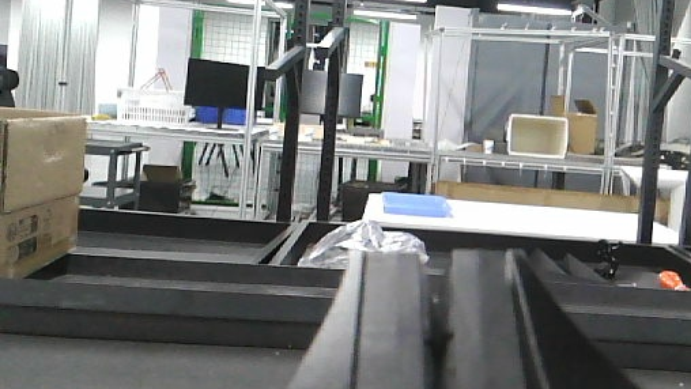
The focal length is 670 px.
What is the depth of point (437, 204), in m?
2.433
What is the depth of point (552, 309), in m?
0.095
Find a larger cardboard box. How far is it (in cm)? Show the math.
Position in the image: (41, 142)
Endpoints: (43, 112), (43, 201)
Size in the image = 201 - 112 = 89 px
Physical size ≈ 14.2 cm
Distance from the camera = focal length × physical size / size in the image = 670 × 14.2 / 89 = 106.9 cm
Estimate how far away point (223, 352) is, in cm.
92.7
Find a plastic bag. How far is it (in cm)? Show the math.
Position in the image: (340, 240)
Endpoints: (310, 248), (417, 239)
Size in the image = √((417 - 310)² + (248 - 239)²) = 107 px
Physical size ≈ 27.8 cm
Distance from the camera = focal length × physical size / size in the image = 670 × 27.8 / 107 = 174.1 cm
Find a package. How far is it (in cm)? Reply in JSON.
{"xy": [37, 234], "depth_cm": 106.6}
